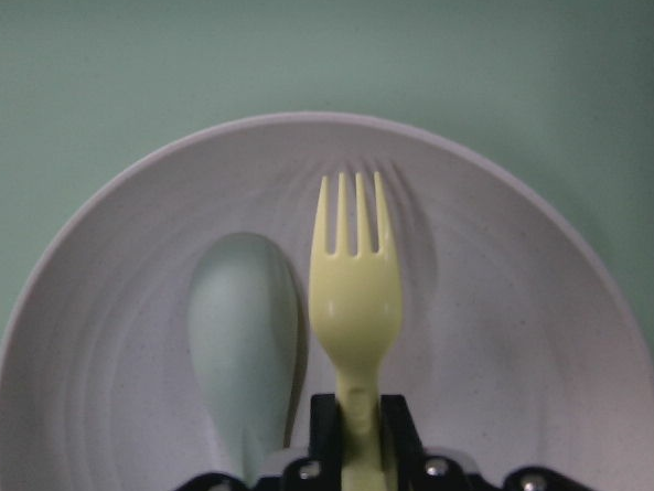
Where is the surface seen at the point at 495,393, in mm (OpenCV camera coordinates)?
(54, 48, 166)

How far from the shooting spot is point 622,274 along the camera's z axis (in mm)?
166

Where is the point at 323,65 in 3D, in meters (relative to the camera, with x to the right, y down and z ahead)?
(-0.001, -0.062, 0.176)

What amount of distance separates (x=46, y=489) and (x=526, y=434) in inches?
6.23

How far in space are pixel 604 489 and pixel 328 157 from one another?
0.128 metres

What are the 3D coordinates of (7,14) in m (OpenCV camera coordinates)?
(-0.119, -0.086, 0.187)

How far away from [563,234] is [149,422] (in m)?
0.148

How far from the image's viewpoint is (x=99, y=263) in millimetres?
165

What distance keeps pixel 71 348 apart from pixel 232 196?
0.075 m

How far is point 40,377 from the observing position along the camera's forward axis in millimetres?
166

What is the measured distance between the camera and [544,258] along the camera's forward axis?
0.149 meters

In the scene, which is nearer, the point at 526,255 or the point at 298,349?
the point at 526,255

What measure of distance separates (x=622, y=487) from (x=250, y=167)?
0.471 feet

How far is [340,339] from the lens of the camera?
0.495 ft

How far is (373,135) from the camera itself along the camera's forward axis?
14.8cm

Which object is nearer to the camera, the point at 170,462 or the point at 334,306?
the point at 334,306

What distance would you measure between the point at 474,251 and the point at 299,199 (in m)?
0.058

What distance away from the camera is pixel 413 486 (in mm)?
108

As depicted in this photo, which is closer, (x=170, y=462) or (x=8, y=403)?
(x=8, y=403)

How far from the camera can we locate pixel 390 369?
0.557 feet

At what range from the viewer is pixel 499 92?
17.0 cm
